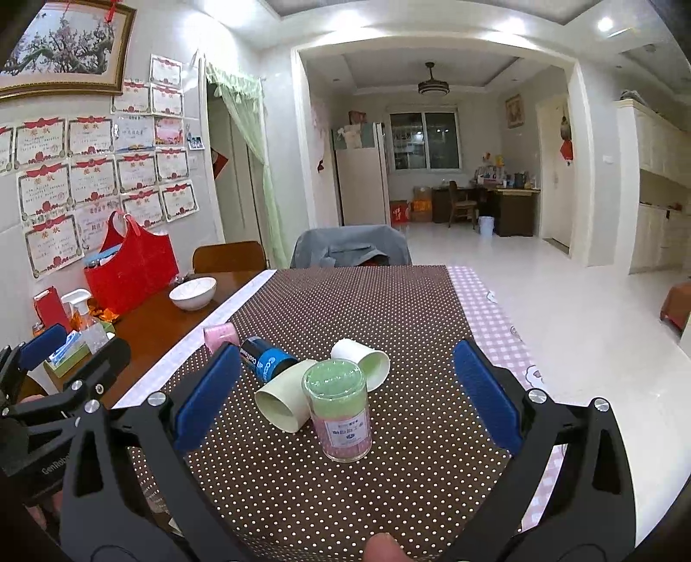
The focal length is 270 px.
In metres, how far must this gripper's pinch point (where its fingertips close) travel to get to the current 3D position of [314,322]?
0.457

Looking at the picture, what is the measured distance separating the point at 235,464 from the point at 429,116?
4.780 metres

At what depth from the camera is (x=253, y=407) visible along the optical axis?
352mm

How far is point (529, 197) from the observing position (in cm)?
298.8

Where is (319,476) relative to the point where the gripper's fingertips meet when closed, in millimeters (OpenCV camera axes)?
(-32, 201, 107)

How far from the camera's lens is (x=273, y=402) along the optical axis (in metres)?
0.337

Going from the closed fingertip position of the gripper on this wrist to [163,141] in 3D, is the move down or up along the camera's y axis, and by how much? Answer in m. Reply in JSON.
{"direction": "up", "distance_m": 0.687}

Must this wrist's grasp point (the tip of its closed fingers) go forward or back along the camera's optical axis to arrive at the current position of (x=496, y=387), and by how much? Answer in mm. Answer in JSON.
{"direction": "back", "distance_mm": 56}

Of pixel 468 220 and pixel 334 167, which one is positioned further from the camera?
pixel 468 220

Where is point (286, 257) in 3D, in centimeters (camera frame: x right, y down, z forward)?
(-57.7, -10.8, 252.8)

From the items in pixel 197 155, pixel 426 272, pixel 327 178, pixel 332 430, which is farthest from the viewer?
pixel 327 178

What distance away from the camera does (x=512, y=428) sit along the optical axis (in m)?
0.059

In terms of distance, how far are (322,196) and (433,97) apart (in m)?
2.883

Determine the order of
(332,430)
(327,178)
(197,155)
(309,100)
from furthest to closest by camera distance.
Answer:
(327,178) > (309,100) > (197,155) > (332,430)

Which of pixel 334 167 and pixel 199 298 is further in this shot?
pixel 334 167

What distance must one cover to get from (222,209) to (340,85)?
2.611 metres

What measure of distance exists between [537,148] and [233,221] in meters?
3.905

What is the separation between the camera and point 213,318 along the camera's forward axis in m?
0.615

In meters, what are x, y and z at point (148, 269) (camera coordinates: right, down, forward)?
(-0.754, 0.000, 0.815)

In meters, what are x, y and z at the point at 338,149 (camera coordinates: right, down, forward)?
(-0.110, -1.695, 3.524)

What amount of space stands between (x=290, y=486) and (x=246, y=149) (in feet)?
8.062

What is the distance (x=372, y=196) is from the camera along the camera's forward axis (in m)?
3.687

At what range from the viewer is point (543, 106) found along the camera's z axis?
2316 mm

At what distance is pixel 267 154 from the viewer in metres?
2.216

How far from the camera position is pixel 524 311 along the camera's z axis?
64.86 inches

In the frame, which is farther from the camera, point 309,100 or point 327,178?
point 327,178

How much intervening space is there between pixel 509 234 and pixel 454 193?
1.084 meters
